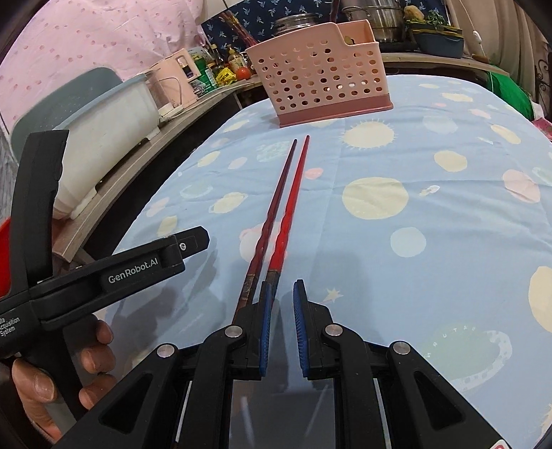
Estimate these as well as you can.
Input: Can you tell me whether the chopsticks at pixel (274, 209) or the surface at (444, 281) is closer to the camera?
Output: the surface at (444, 281)
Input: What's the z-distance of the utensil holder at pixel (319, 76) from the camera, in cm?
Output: 25.7 centimeters
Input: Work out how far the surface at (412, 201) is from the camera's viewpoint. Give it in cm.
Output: 14.4 centimeters
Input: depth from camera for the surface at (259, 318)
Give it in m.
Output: 0.088 meters
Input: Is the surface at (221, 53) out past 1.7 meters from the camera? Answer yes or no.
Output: no
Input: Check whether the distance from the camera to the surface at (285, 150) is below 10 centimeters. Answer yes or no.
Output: no
